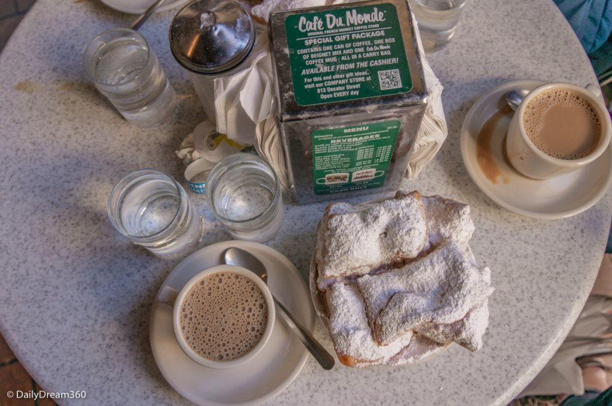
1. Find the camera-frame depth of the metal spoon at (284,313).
0.563 meters
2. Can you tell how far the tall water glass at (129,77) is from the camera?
0.648 meters
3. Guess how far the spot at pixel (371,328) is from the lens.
0.518 meters
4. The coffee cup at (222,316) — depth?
0.545 meters
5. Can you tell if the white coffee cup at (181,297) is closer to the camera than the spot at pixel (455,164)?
yes
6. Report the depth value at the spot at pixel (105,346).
0.592 meters
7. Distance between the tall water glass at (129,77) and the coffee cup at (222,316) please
0.267 meters
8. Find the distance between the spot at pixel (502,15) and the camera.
0.688 meters
